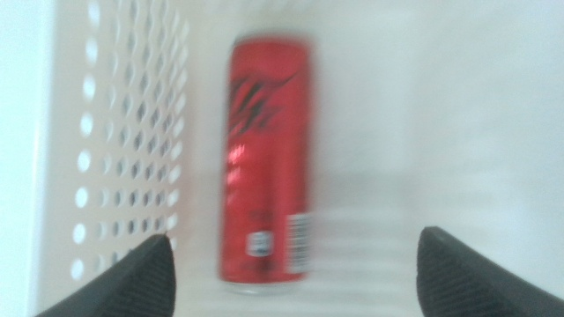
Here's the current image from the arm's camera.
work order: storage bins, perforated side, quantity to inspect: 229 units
Operator: Along its longest axis, how long is the red can @ 266,158 in centimetres? Leave out the unit.
Robot: 12.7
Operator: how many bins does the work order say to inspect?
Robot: 229 units
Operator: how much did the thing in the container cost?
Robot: can't tell from the photo
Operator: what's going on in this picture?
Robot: a blurry close-up shows a red cylinder-shaped item with dark markings lying in a white container with a perforated side, with two dark gripper tips at the bottom edge.
